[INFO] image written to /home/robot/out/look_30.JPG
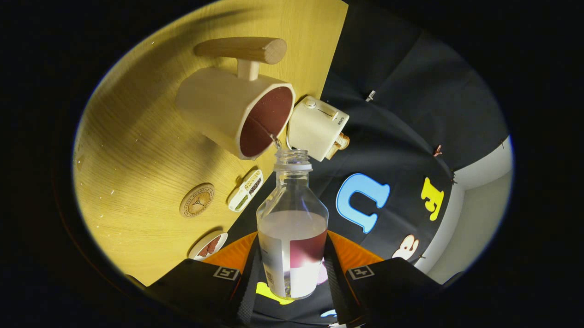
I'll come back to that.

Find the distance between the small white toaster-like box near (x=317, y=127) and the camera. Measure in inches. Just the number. 16.3
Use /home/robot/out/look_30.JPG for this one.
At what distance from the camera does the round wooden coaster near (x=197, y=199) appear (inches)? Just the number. 9.2
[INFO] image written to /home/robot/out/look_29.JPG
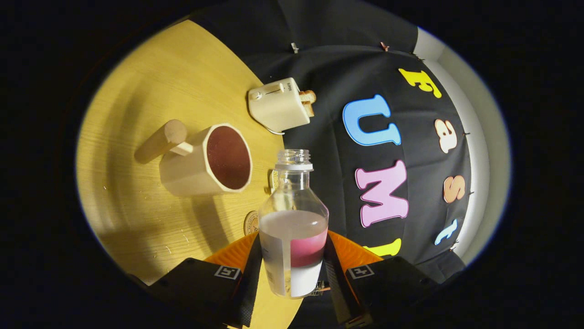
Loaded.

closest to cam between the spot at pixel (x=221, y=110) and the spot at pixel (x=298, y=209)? spot at pixel (x=298, y=209)
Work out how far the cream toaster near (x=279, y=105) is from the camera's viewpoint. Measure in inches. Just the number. 15.3
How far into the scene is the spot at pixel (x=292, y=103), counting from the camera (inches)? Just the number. 15.0
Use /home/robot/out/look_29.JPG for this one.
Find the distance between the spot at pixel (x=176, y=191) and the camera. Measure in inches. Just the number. 5.0
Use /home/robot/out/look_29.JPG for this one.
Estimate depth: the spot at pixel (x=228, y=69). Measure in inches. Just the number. 14.1
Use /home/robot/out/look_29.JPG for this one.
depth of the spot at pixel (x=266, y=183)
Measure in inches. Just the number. 16.3
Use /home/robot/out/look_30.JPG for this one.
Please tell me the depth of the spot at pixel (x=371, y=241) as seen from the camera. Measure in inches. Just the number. 25.4
